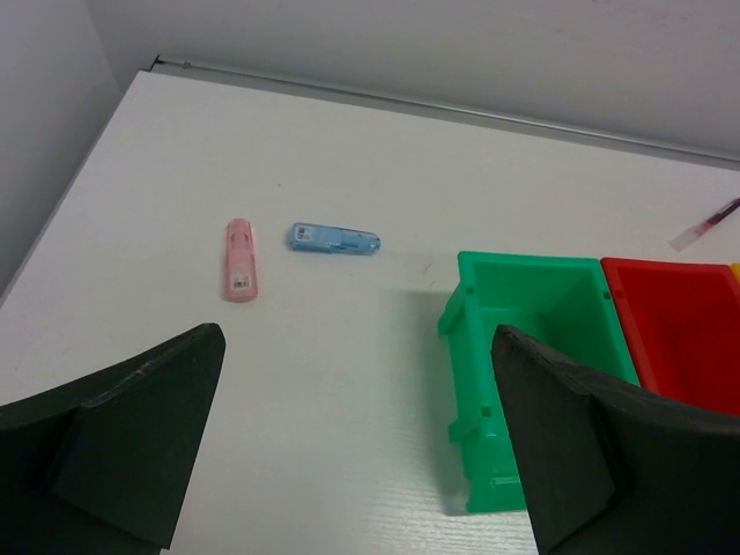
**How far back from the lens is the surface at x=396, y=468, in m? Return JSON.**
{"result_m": 0.334}

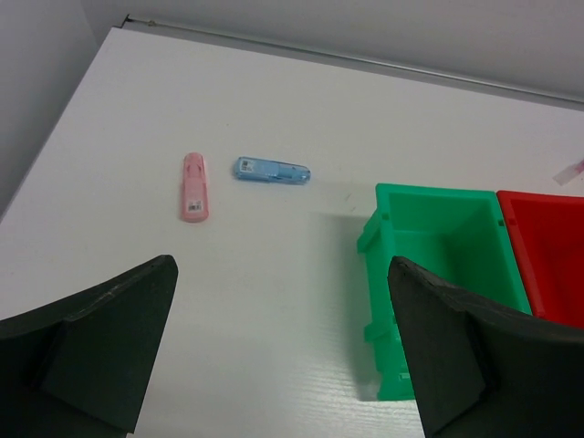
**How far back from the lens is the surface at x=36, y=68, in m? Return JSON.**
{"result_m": 0.478}

